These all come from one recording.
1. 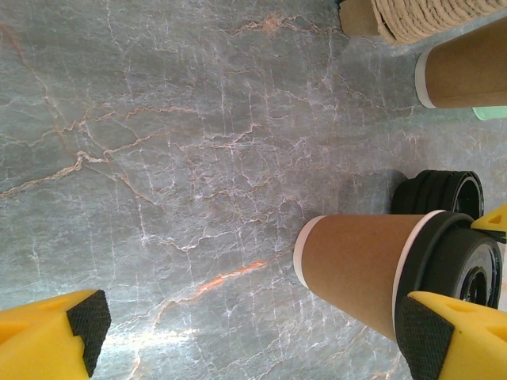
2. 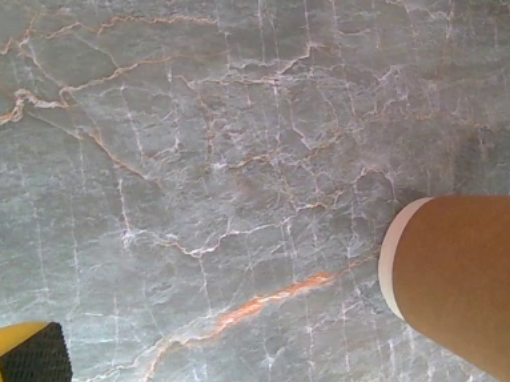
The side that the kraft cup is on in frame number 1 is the right.
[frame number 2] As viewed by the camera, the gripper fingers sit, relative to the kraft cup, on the left.
